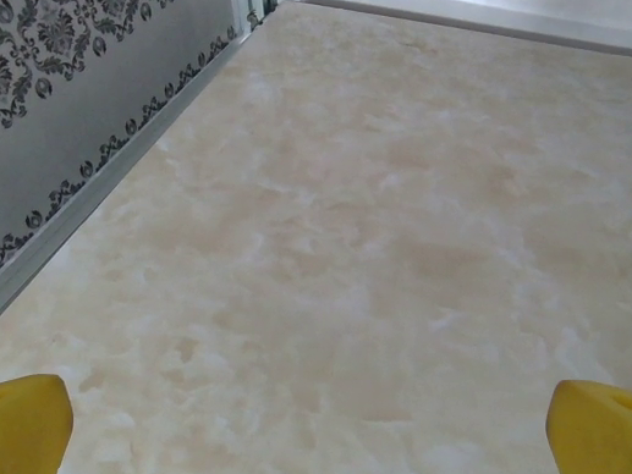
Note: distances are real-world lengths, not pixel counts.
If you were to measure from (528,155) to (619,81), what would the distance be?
0.130 m

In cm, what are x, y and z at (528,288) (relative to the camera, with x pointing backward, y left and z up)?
(-27.0, -11.8, -2.9)

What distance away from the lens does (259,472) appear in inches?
8.39

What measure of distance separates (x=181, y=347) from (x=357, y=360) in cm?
9.2

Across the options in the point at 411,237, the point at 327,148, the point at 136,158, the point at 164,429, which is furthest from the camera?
the point at 136,158

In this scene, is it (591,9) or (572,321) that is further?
(591,9)

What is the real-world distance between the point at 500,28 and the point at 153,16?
32.2cm

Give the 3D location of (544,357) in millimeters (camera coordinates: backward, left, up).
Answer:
(-244, -115, -61)

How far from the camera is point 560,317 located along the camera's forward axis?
25.8cm

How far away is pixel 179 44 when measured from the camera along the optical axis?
0.453 metres

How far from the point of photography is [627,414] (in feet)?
0.251

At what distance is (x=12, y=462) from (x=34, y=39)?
323 mm

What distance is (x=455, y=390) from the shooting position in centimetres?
23.5

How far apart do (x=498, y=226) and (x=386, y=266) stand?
0.252 feet

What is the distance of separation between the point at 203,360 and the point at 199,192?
4.78 inches

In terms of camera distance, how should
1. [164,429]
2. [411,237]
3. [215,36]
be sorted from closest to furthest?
[164,429]
[411,237]
[215,36]

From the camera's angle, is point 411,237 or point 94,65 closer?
point 411,237

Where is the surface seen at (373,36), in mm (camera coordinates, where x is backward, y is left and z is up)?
(-441, -53, 186)

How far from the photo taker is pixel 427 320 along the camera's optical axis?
258 mm

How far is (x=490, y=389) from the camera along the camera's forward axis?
0.235m

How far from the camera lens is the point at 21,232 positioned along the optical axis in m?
0.347

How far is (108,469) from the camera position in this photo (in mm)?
214

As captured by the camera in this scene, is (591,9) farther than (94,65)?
Yes
